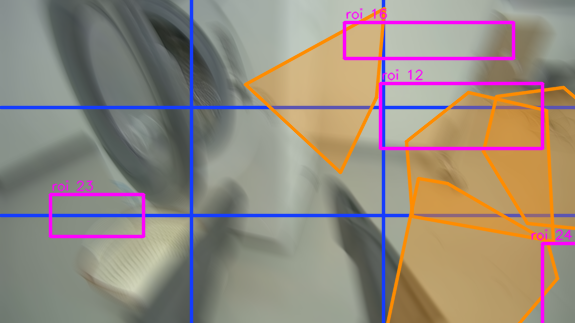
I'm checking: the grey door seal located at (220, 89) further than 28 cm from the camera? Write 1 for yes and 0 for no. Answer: 1
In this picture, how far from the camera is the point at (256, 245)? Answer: 69.6 cm
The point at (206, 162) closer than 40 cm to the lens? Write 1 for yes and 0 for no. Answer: 0
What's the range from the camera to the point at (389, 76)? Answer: 95.5 cm
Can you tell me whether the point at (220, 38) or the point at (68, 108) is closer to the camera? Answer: the point at (220, 38)
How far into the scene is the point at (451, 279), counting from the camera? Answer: 59.9 cm
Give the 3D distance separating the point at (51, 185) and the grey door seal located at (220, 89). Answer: 115.1 cm
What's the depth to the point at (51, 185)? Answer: 101.0 cm
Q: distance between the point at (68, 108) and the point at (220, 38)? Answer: 134.0 cm
